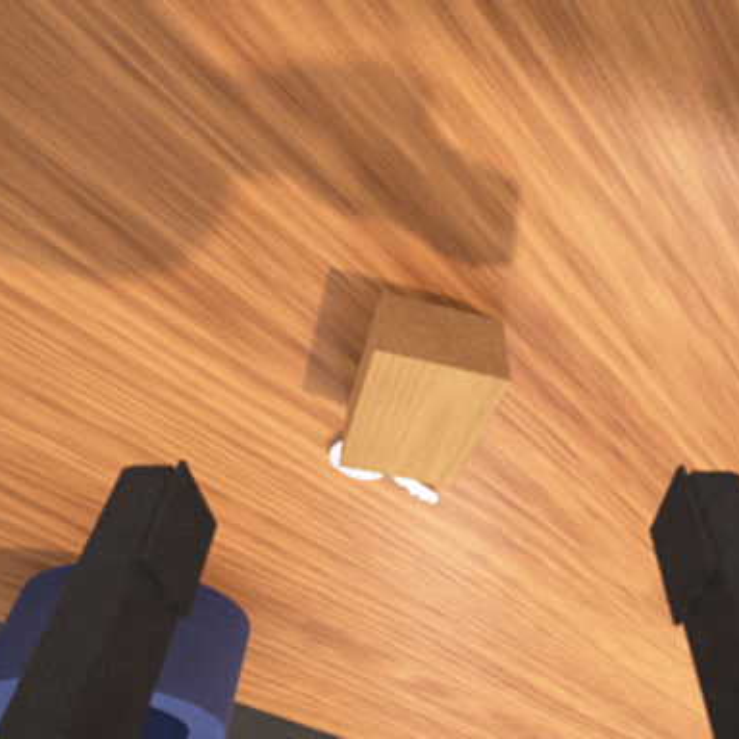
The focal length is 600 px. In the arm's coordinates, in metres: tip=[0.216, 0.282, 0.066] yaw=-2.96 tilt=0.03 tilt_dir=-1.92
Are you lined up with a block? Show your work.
Block: at (424, 391)
Where the gripper would land: (434, 300)
Offset right in the image ≈ -0.002 m
Offset up in the image ≈ -0.012 m
Image right, in the arm's axes = (cos(yaw), sin(yaw)) = (cos(-2.96), sin(-2.96)) = (-0.984, -0.181)
Image up, in the arm's axes = (-sin(yaw), cos(yaw)) = (0.181, -0.984)
Move = offset right * image right + offset up * image up = -0.002 * (-0.984, -0.181) + (-0.012) * (0.181, -0.984) = (0.000, 0.012) m
Target = tip + move = (0.216, 0.282) + (0.000, 0.012) = (0.216, 0.294) m
Length of the move = sqrt(0.000^2 + 0.012^2) = 0.012 m
Lined up (within 0.02 m)? 0.012 < 0.02, so yes
